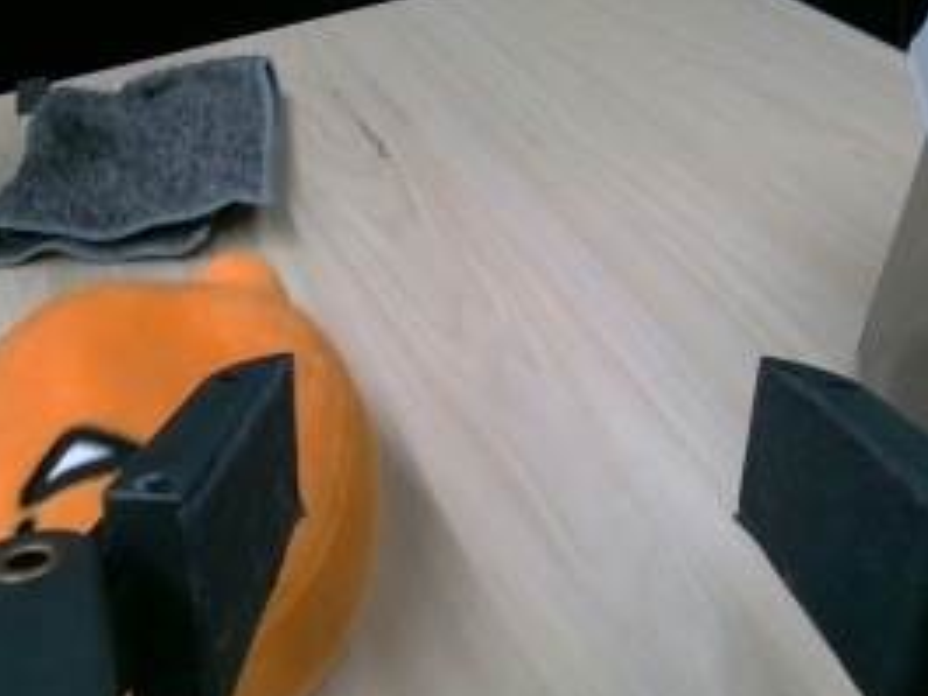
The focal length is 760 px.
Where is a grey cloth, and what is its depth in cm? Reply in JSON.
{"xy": [145, 152], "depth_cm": 38.6}
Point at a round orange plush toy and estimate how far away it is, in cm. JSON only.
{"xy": [110, 354], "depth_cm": 18.4}
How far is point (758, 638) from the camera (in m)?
0.231
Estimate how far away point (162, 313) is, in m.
0.201
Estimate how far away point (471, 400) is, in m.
0.302
